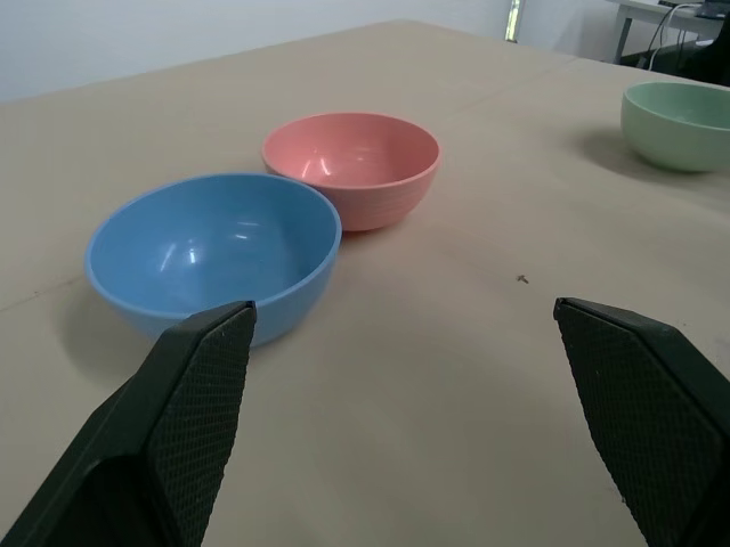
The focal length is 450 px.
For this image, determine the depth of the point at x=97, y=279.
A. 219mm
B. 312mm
A.
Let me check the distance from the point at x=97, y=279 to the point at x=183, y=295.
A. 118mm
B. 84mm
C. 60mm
C.
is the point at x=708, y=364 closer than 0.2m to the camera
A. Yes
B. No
A.
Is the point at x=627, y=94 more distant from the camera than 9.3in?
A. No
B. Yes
B.
